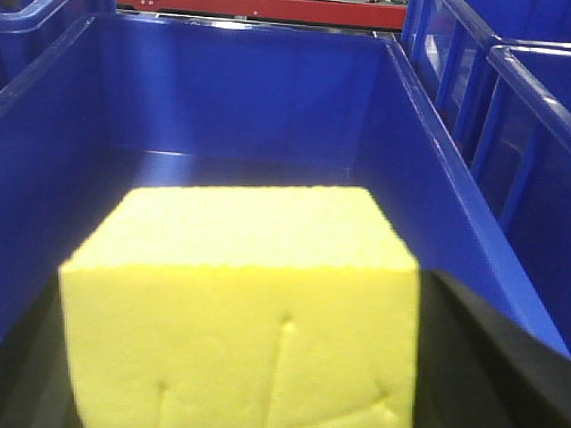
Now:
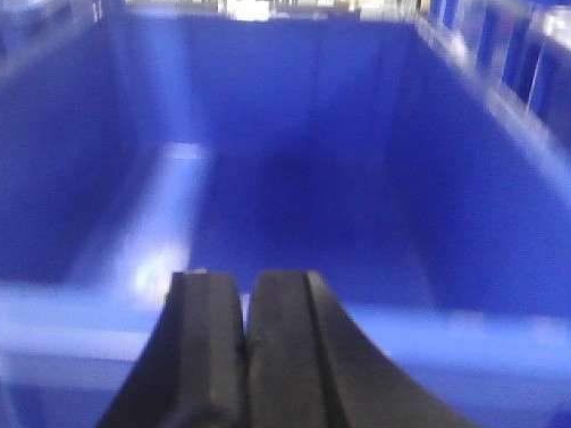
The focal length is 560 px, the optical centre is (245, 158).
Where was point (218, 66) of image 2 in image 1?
[202, 72]
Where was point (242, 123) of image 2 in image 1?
[223, 125]
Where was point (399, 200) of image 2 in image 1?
hidden
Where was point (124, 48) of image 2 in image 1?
[113, 52]
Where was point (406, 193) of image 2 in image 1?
hidden
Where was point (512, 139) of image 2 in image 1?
[452, 187]
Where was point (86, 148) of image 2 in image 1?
[77, 151]
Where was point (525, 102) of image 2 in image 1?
[483, 119]
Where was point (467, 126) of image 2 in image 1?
[420, 161]
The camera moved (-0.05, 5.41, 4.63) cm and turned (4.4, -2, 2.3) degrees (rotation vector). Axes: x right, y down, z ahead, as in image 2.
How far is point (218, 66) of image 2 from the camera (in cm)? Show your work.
Same point in image 1: (202, 72)
Lens distortion: small
Without the rotation = (202, 72) rotated by (-4.4, 2, -2.3) degrees = (219, 117)
Parallax in y = 117 - 66 = 51 px
Pixels from centre = 117 - 158 = -41 px
Depth = (focal length × move down - pixels from centre × move ahead) / parallax = (560 × 5.41 - (-41) × 4.63) / 51 = (3029.6 - (-189.83)) / 51 = 3219.43 / 51 = 63.1 cm
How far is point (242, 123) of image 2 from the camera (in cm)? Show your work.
Same point in image 1: (223, 125)
Lens distortion: small
Without the rotation = (223, 125) rotated by (-4.4, 2, -2.3) degrees = (242, 169)
Parallax in y = 169 - 123 = 46 px
Pixels from centre = 169 - 158 = 11 px
Depth = (focal length × move down - pixels from centre × move ahead) / parallax = (560 × 5.41 - 11 × 4.63) / 46 = (3029.6 - 50.93) / 46 = 2978.67 / 46 = 64.8 cm
